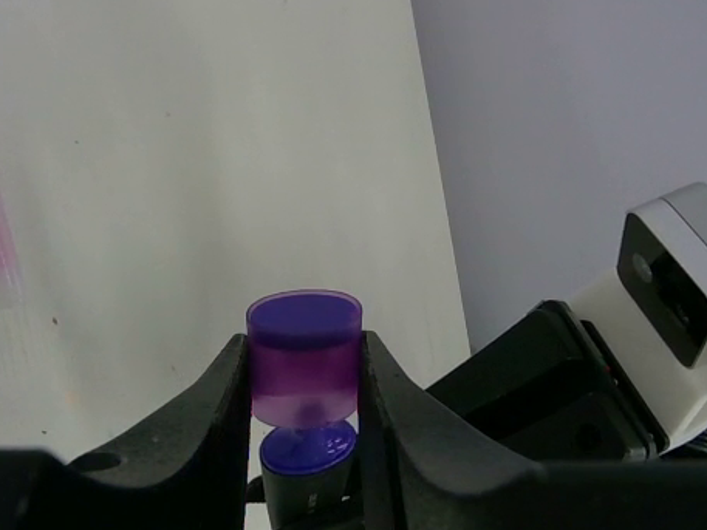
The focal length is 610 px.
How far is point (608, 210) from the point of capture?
74.4 cm

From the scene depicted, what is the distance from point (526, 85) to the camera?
0.764 meters

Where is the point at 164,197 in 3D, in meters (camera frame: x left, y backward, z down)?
(0.116, -0.365, -0.042)

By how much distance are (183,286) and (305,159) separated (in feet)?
0.597

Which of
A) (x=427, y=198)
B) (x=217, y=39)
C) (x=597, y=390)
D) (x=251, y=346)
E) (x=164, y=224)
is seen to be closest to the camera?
(x=251, y=346)

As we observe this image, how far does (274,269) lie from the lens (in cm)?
45.4

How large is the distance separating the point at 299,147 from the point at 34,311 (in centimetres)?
27.1

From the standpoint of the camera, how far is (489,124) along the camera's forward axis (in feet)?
2.602

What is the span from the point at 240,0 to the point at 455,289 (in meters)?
0.445

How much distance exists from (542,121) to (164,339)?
578 mm

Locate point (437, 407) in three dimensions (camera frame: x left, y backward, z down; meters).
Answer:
(-0.013, -0.099, 0.023)

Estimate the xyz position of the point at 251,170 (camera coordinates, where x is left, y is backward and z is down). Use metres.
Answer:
(0.075, -0.443, -0.069)

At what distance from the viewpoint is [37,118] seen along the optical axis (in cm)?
29.7

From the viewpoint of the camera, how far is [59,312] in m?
0.295

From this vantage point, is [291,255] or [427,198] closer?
[291,255]

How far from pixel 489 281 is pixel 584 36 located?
1.045 ft

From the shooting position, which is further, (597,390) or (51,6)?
(51,6)

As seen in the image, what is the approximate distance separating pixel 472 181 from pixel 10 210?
0.631 m

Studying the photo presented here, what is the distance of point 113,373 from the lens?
0.319 metres

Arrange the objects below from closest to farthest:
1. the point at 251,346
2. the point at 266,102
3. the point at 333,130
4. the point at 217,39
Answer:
1. the point at 251,346
2. the point at 217,39
3. the point at 266,102
4. the point at 333,130

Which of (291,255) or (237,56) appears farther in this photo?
(291,255)

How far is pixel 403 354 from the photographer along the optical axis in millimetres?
622

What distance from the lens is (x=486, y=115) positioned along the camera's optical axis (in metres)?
0.793
